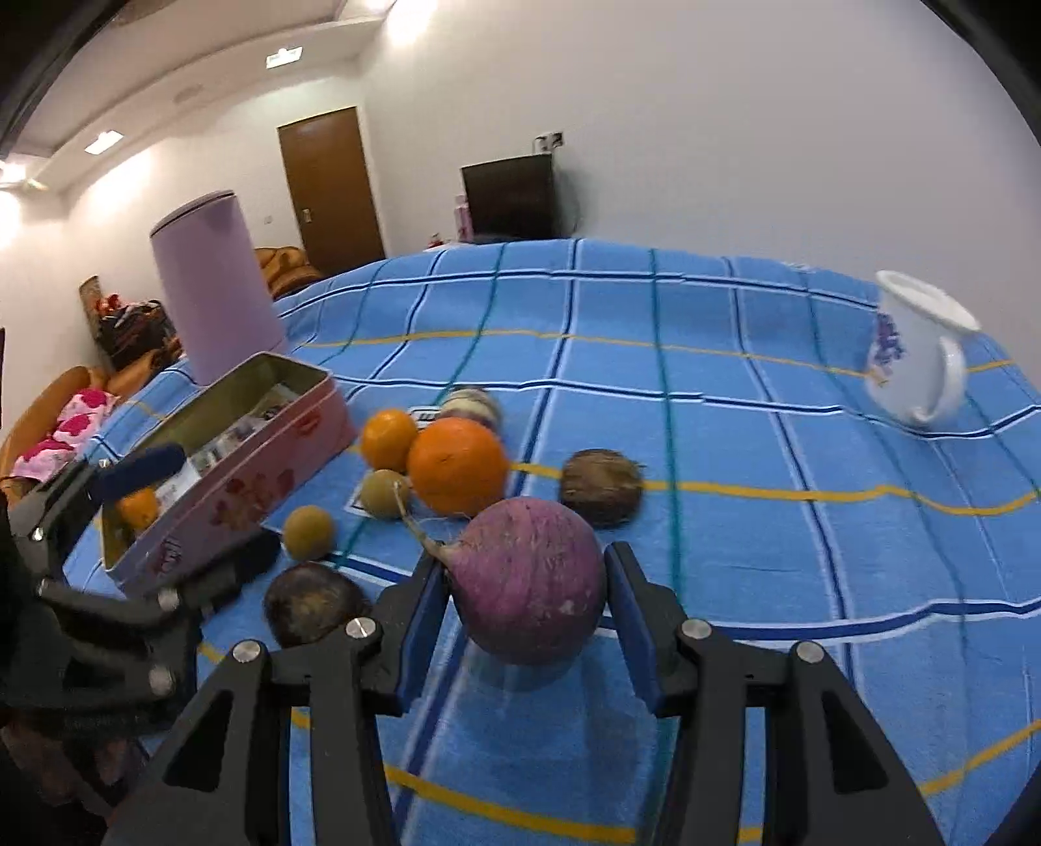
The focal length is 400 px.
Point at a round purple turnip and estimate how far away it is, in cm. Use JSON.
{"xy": [531, 583], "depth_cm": 9.4}
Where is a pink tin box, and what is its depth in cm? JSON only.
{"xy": [248, 485], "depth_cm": 19.1}
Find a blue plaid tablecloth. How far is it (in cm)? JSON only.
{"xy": [749, 456], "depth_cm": 19.7}
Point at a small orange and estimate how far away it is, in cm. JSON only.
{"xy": [389, 438], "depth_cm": 20.8}
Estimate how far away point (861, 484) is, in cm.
16.1
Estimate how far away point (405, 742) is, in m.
0.106
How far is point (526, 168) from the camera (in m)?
1.503
